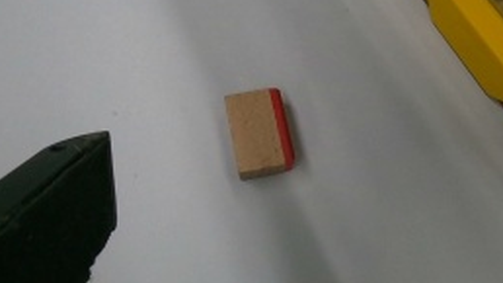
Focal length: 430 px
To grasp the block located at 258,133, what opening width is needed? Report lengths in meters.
Probably around 0.023 m.
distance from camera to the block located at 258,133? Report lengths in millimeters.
179 mm.
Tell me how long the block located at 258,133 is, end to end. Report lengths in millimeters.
My estimate is 37 mm.
